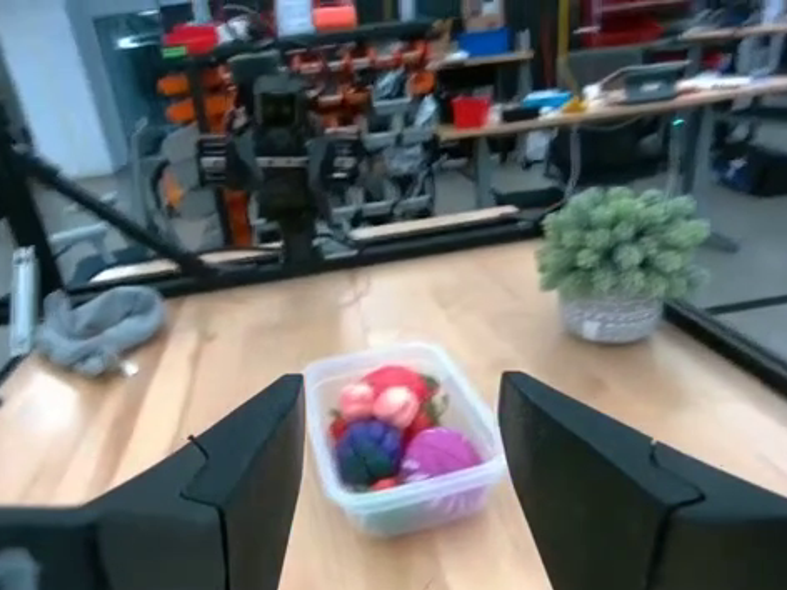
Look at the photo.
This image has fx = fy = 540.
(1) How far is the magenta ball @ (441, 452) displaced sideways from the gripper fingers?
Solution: 4.8 cm right
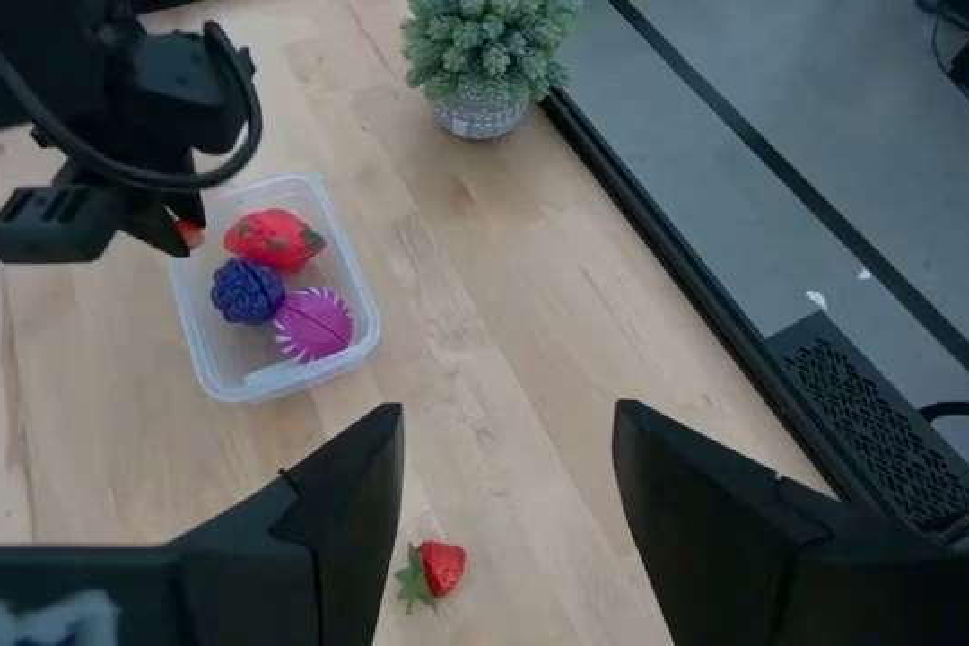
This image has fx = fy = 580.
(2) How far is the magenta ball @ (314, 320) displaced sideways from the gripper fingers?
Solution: 10.3 cm left
